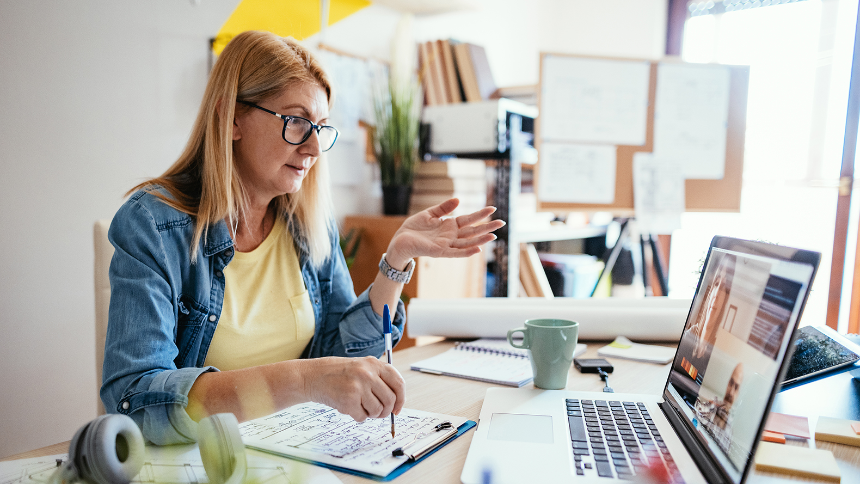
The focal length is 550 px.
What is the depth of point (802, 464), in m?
0.591
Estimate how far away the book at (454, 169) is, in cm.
237.1
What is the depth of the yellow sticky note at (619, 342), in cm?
112.7
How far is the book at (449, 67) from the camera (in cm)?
260.7
